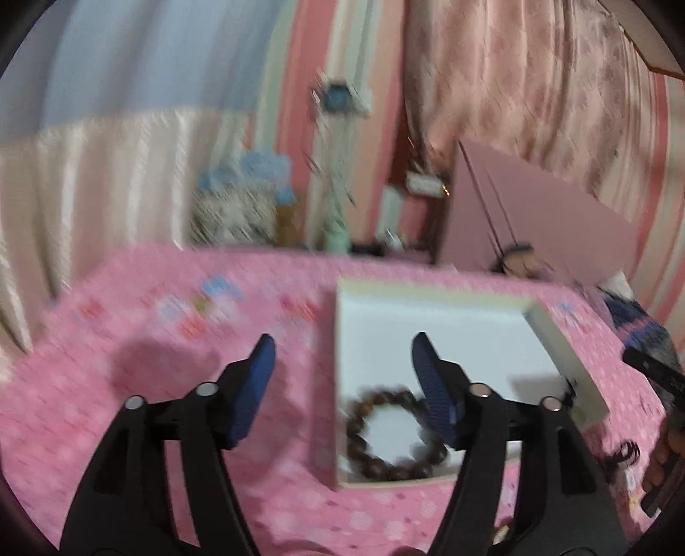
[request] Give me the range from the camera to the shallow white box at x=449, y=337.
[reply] 300 millimeters
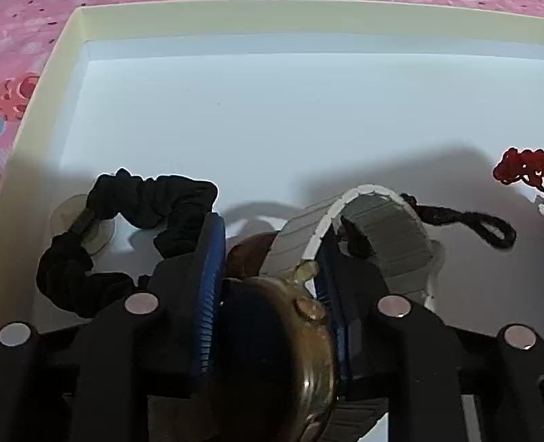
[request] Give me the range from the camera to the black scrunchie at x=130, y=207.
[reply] 140 millimeters
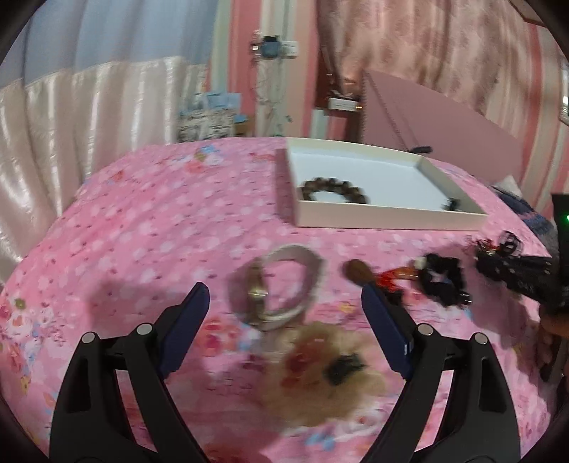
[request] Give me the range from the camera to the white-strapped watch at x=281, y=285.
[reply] 179 millimeters
